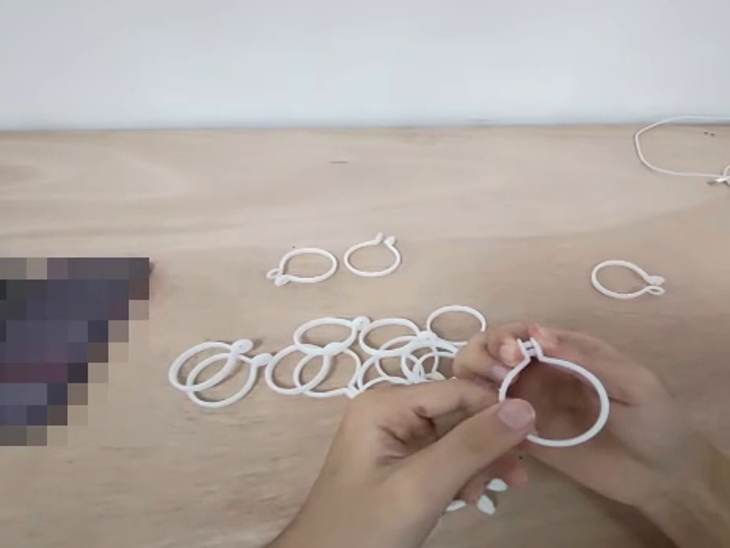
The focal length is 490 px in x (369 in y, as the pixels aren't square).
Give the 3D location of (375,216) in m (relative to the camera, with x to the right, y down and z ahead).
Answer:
(0.012, -0.074, 0.458)

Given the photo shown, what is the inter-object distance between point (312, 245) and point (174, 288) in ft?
0.381

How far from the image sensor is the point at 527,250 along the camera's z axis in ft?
1.344

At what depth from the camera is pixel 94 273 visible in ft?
1.317

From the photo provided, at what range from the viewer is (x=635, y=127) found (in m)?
0.529

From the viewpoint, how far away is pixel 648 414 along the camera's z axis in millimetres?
208

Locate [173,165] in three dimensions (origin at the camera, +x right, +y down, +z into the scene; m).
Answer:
(-0.204, -0.159, 0.543)

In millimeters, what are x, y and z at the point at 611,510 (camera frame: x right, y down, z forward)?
(134, 165, 274)

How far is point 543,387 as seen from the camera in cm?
25.4

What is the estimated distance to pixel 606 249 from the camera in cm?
40.2

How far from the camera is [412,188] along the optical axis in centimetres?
48.3

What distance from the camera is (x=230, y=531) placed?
0.298 metres

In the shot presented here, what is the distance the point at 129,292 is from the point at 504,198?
346 mm

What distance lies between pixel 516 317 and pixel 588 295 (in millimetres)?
66

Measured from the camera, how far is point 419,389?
22.1 centimetres
